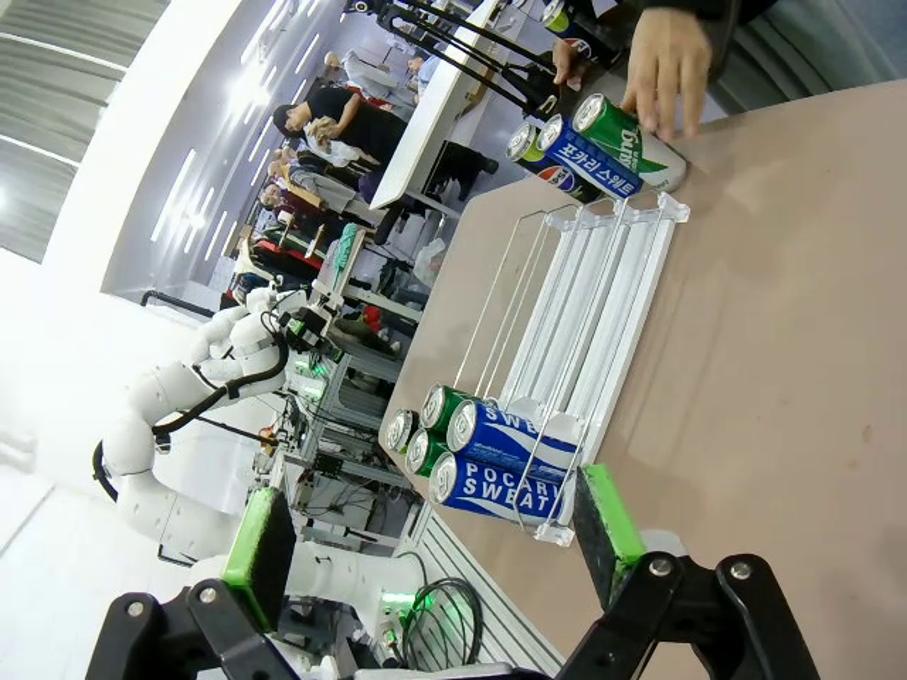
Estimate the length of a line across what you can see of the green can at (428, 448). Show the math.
Physical size ≈ 4.6 cm
Edge pixels: (415, 472), (436, 435)
Apparent size = √((436 - 415)² + (472 - 435)²) = 43 px
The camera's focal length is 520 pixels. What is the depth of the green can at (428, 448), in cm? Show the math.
Depth = focal length × physical size / apparent size = 520 × 4.6 / 43 = 55.6 cm
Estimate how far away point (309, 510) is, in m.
3.173
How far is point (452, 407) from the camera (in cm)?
54.2
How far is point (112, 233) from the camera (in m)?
3.314
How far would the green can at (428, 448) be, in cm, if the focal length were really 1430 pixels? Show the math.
Depth = focal length × physical size / apparent size = 1430 × 4.6 / 43 = 153.0 cm
